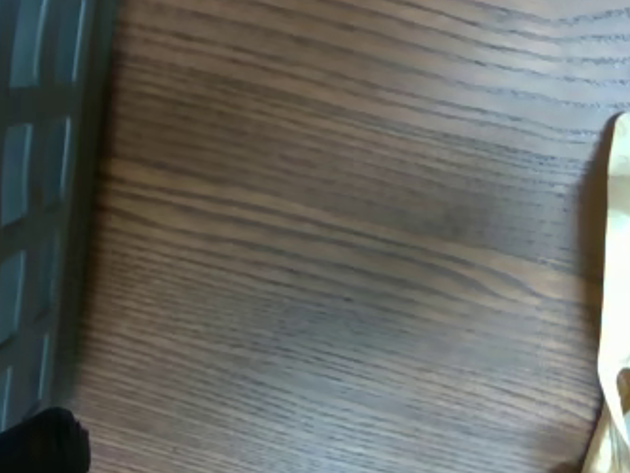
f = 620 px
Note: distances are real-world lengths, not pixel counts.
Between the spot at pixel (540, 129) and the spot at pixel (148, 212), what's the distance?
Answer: 15.6 cm
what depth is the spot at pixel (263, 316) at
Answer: 25.8 cm
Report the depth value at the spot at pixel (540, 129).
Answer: 22.0 cm
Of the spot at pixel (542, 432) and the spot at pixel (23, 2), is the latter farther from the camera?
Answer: no
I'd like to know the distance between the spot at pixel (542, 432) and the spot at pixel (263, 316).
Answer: 12.5 cm
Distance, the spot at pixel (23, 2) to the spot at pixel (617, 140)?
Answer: 19.5 cm
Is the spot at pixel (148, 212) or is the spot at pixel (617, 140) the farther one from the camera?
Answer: the spot at pixel (148, 212)
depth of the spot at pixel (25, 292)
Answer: 21.8 cm
